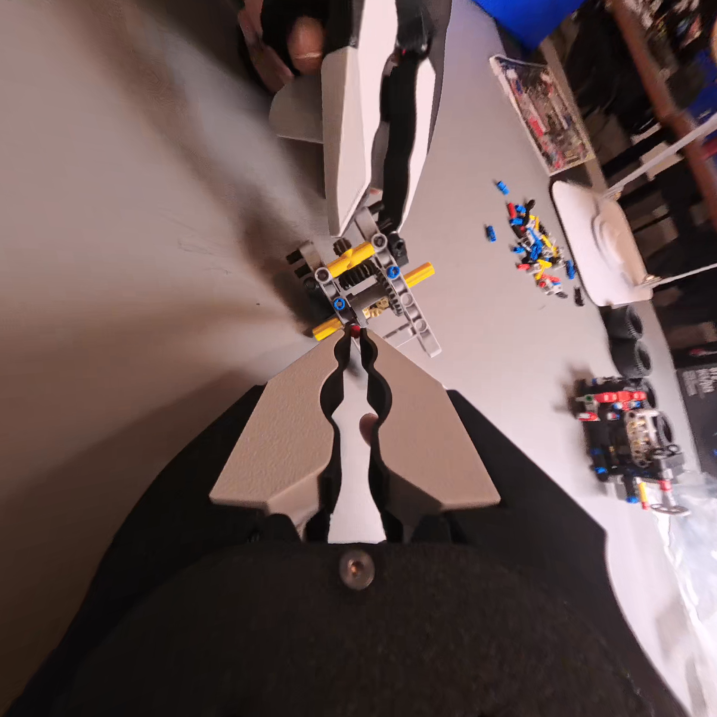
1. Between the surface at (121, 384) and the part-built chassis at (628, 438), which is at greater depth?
part-built chassis at (628, 438)
